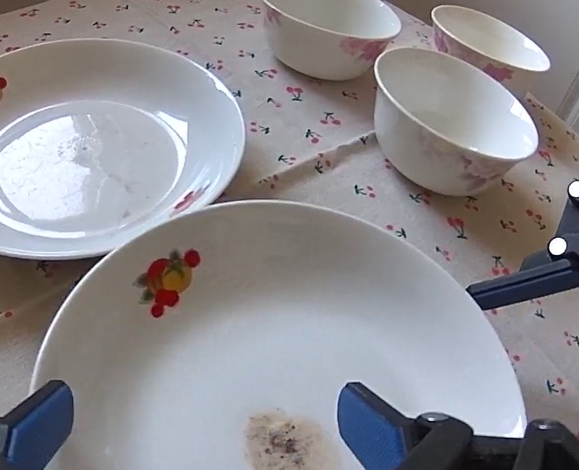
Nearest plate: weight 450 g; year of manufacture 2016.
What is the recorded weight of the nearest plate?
The recorded weight of the nearest plate is 450 g.
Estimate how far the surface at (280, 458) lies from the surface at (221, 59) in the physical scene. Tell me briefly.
~293 millimeters
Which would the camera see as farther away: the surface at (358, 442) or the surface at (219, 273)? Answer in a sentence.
That's the surface at (219, 273).
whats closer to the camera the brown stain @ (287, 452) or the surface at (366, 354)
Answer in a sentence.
It looks like the brown stain @ (287, 452) is nearer.
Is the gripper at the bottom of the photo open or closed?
It is open
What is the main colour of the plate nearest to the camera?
White
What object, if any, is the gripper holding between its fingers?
No object is being held
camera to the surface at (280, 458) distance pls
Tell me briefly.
Around 177 millimeters.
